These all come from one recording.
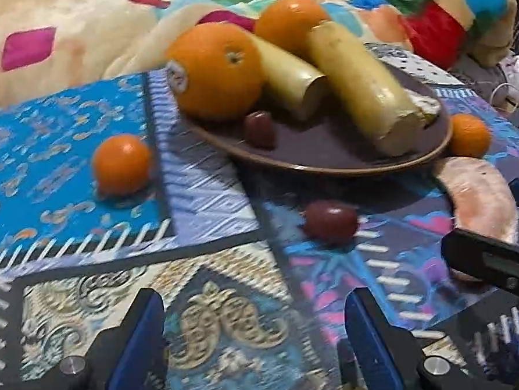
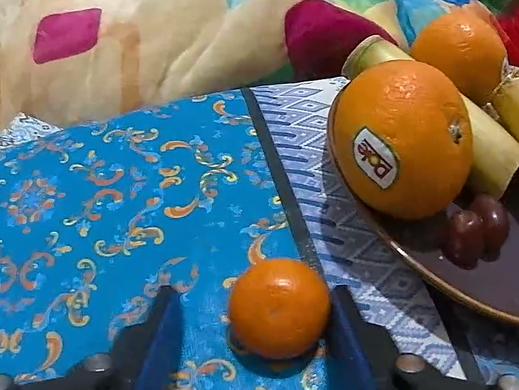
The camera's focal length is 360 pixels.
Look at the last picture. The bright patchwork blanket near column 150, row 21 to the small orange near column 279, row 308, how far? Straight-line distance, the bright patchwork blanket near column 150, row 21 to the small orange near column 279, row 308: 38.3 centimeters.
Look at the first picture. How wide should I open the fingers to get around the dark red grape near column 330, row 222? Side to side, the width of the dark red grape near column 330, row 222 is about 2.6 centimeters.
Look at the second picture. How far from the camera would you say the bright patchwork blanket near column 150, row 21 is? The camera sees the bright patchwork blanket near column 150, row 21 at a depth of 36.8 centimeters.
